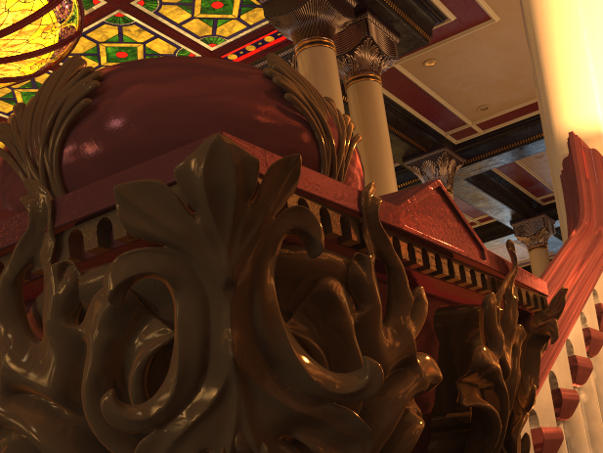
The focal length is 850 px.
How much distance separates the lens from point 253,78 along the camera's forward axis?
0.66 meters

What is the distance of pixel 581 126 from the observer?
2258 mm

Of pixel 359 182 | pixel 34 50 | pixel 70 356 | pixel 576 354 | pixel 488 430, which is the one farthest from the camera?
pixel 34 50

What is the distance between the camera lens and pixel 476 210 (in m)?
15.4

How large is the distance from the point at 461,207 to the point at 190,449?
591 inches

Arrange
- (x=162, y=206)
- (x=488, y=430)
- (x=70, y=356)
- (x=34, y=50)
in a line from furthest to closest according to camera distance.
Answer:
(x=34, y=50) > (x=488, y=430) > (x=70, y=356) > (x=162, y=206)

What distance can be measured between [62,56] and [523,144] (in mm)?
6122

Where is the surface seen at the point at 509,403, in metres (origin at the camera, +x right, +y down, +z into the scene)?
(0.17, 0.14, 0.68)

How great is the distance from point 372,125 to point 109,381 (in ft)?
26.8

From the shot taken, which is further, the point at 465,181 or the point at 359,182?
the point at 465,181

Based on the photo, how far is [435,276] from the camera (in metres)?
0.61

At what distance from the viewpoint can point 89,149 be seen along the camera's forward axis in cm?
63

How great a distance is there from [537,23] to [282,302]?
2.14 m

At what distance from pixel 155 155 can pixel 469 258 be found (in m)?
0.23

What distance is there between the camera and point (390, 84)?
422 inches

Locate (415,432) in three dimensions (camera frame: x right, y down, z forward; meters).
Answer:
(0.07, 0.13, 0.52)

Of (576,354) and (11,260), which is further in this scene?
(576,354)

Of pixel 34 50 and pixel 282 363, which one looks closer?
pixel 282 363

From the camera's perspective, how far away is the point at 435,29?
9.68m

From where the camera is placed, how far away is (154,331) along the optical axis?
46 centimetres

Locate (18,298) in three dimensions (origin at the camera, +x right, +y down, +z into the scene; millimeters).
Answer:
(-153, 41, 494)

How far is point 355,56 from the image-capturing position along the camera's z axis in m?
8.71

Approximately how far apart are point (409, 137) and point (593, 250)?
988 centimetres
